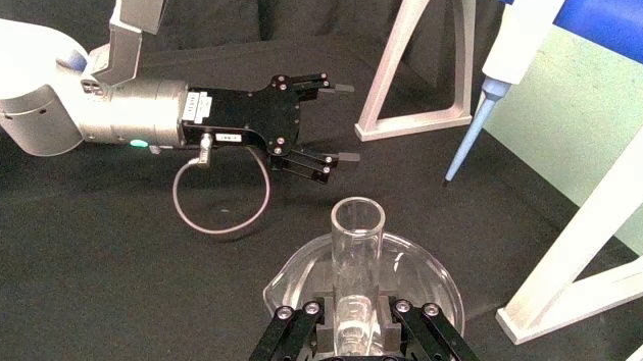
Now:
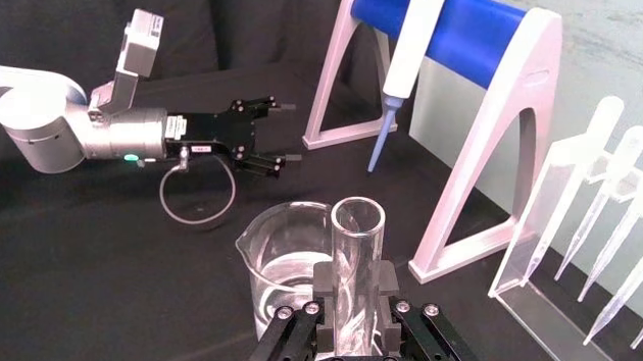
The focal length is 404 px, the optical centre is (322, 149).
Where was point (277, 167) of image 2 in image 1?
[326, 169]
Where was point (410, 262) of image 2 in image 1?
[500, 310]
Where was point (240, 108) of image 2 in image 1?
[282, 86]
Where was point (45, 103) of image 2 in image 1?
[31, 67]
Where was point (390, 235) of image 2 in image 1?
[468, 265]
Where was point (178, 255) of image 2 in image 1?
[191, 271]
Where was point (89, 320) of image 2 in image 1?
[69, 356]
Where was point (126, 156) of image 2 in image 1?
[132, 141]
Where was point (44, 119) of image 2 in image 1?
[25, 88]
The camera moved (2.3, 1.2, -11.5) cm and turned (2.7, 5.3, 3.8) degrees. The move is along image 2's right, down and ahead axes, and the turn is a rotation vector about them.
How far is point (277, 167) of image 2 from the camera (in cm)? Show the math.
In image 1: (326, 169)
Lens distortion: small
Without the rotation = (326, 169) rotated by (-2.7, -5.3, -3.8) degrees = (290, 189)
Parallax in y = 189 - 167 = 22 px
Pixels from centre = 189 - 149 = 40 px
Depth = (focal length · move down - pixels from centre · move ahead) / parallax = (404 · 1.2 - 40 · (-11.5)) / 22 = (484.8 - (-460)) / 22 = 944.8 / 22 = 42.9 cm
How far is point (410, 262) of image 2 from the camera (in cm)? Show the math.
In image 1: (500, 310)
Lens distortion: small
Without the rotation = (500, 310) rotated by (-2.7, -5.3, -3.8) degrees = (470, 315)
Parallax in x = 470 - 410 = 60 px
Pixels from centre = 470 - 322 = 148 px
Depth = (focal length · move right - pixels from centre · move ahead) / parallax = (404 · 2.3 - 148 · (-11.5)) / 60 = (929.2 - (-1702)) / 60 = 2631.2 / 60 = 43.9 cm
